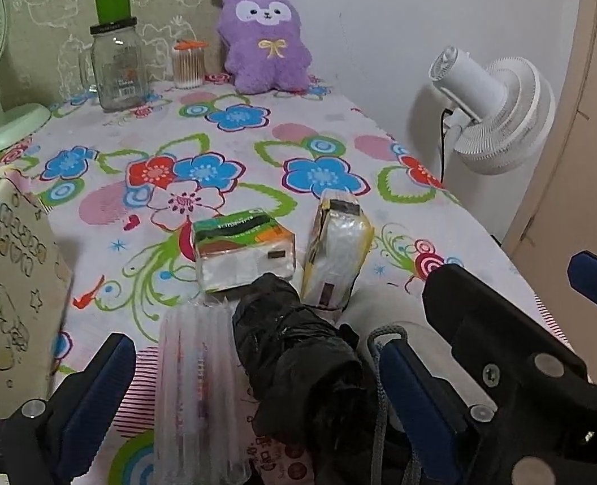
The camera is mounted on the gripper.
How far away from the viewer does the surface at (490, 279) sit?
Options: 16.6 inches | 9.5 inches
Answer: 9.5 inches
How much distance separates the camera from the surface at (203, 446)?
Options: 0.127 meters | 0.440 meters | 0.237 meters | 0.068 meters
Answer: 0.127 meters
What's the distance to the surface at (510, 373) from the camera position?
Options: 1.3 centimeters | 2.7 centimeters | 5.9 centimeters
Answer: 5.9 centimeters
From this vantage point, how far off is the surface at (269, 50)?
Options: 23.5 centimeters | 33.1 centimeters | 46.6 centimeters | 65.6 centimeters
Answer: 46.6 centimeters
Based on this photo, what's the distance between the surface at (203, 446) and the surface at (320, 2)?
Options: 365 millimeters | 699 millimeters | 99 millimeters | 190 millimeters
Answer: 699 millimeters
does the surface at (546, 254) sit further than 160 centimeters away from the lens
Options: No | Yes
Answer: No
